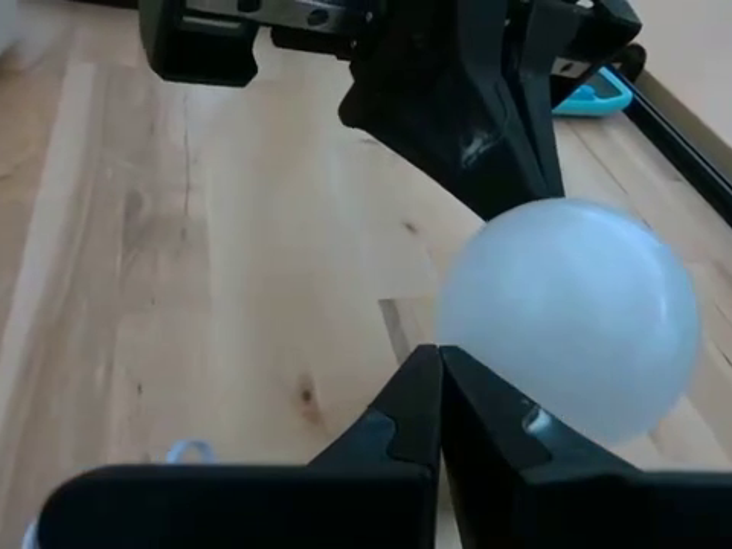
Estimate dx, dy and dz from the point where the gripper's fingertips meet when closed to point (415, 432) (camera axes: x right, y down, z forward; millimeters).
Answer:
(-10, 2, -42)

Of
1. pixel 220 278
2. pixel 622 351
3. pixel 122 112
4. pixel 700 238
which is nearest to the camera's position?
pixel 622 351

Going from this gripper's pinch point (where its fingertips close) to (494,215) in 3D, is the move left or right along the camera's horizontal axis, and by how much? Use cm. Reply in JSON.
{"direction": "right", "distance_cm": 2.3}

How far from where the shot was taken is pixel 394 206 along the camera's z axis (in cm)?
34.5

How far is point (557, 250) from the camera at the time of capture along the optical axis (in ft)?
0.412

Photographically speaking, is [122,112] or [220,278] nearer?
[220,278]

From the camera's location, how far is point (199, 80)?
153 mm

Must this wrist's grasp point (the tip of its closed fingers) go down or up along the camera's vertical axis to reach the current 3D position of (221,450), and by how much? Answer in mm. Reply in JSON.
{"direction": "down", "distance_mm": 56}

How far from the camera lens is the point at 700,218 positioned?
0.427 meters

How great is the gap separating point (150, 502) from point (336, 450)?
29 millimetres

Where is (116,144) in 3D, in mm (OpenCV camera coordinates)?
(-159, -83, 326)

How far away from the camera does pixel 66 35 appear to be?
0.392 m

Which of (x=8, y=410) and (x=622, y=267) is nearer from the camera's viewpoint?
(x=622, y=267)

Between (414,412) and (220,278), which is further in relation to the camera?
(220,278)

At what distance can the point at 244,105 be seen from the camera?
0.384 meters

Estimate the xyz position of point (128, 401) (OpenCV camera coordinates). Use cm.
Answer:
(-10.2, 5.5, 22.1)

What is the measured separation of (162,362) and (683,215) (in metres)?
0.433

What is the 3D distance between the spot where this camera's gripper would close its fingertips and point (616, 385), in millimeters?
46

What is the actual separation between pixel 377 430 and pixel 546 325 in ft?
0.229

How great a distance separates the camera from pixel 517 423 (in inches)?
2.69

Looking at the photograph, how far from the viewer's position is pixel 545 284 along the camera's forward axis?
123mm

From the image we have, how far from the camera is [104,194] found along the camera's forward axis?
0.296m

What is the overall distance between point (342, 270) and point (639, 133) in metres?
0.408

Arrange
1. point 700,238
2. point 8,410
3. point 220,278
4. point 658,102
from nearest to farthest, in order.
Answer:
point 8,410, point 220,278, point 700,238, point 658,102

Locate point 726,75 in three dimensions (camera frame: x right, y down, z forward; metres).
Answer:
(0.522, -0.288, 0.682)

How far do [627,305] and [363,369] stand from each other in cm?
15.7

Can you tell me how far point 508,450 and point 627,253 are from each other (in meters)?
0.083
